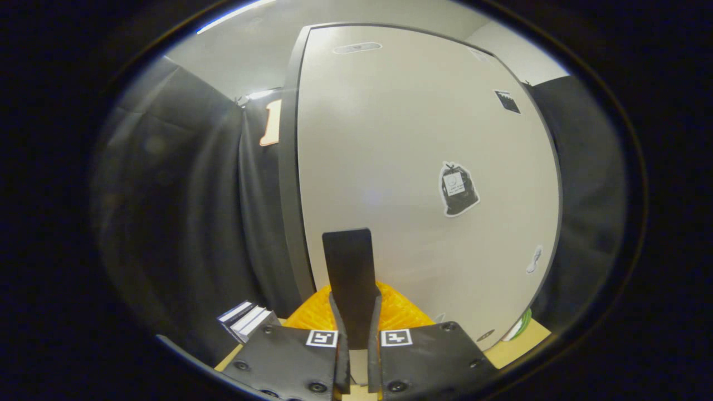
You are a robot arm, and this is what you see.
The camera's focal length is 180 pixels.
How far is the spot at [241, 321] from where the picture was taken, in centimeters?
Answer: approx. 30.7 centimeters
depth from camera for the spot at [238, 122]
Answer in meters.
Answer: approx. 0.649 meters
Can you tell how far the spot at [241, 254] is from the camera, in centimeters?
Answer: approx. 62.7 centimeters
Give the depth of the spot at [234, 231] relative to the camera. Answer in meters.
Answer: approx. 0.622 meters
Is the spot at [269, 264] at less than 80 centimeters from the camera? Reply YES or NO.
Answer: YES
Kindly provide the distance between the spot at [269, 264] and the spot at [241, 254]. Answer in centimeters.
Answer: approx. 13.6 centimeters
